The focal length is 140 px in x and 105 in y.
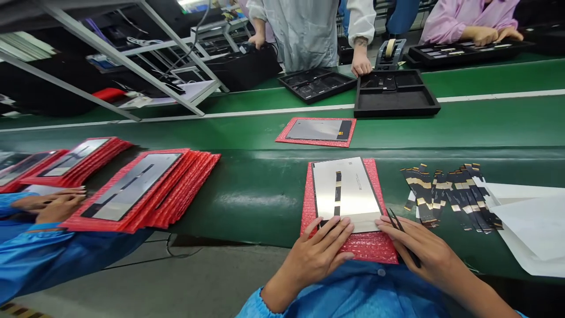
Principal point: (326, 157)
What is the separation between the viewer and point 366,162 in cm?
38.6

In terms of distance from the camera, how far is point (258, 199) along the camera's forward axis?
15.20 inches

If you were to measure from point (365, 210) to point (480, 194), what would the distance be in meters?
0.263

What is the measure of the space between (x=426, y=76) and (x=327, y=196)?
0.833m

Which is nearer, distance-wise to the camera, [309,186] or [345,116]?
[309,186]

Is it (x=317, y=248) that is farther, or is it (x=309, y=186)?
(x=309, y=186)

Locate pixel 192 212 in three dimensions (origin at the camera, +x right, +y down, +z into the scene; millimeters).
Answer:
(-390, 211, 401)

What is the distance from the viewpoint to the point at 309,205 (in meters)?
0.339

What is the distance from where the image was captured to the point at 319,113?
583 millimetres

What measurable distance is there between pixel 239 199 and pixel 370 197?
363mm

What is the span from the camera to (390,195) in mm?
337

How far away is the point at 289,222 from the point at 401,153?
0.386 metres

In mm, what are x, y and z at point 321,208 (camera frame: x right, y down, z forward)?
(-13, 161, 330)

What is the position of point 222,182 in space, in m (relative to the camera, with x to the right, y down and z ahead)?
(-0.339, 0.105, 0.448)

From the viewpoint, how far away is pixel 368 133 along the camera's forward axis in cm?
48.3

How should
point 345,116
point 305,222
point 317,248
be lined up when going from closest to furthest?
point 317,248, point 305,222, point 345,116

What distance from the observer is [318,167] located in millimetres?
397

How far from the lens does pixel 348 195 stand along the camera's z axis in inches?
13.36

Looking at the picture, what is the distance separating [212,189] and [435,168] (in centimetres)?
65.8

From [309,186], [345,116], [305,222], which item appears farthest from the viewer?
[345,116]

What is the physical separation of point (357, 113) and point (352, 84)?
290 mm

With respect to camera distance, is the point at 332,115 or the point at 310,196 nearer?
the point at 310,196

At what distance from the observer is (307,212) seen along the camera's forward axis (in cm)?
33.2
